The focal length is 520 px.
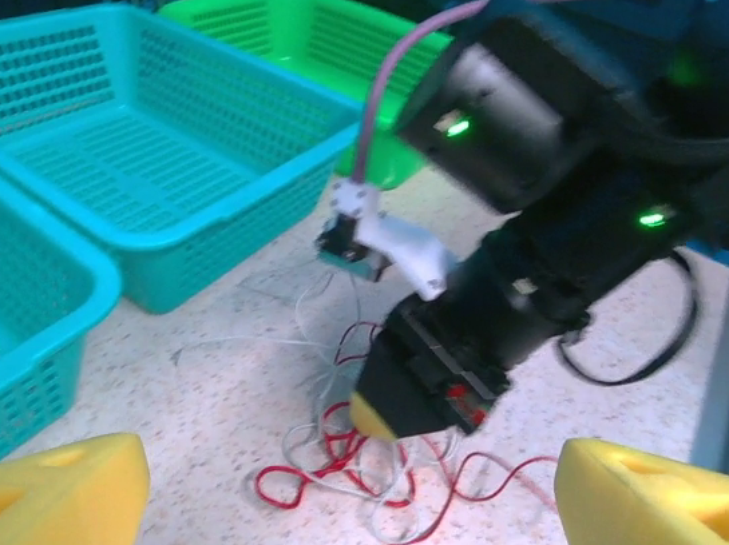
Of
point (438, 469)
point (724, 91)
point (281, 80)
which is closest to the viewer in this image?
point (724, 91)

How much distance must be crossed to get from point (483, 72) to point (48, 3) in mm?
548

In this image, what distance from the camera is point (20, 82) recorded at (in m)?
0.491

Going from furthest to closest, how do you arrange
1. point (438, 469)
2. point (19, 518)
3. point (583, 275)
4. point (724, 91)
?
point (438, 469) → point (583, 275) → point (724, 91) → point (19, 518)

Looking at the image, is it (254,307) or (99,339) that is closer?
(99,339)

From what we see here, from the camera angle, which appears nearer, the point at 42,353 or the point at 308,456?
the point at 42,353

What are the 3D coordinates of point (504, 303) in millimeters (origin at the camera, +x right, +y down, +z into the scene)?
(62, 14, 233)

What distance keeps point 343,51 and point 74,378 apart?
58.4 cm

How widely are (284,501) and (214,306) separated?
0.161 metres

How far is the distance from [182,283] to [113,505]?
295 mm

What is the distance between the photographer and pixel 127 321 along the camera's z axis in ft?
1.220

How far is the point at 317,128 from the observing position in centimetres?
47.5

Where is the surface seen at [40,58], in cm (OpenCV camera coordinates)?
(-32.0, -21.2, 49.7)

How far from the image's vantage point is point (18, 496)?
0.069m

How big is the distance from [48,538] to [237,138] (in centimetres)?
50.1

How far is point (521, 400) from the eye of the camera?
14.99 inches

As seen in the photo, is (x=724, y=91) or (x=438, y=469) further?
(x=438, y=469)

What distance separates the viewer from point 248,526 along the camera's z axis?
0.284 m

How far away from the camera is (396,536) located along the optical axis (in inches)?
11.60

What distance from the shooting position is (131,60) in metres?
0.561

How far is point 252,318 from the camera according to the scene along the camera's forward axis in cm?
39.4

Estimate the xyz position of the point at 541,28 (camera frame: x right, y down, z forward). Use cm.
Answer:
(5.9, -8.2, 17.5)

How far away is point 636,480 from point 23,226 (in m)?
0.320
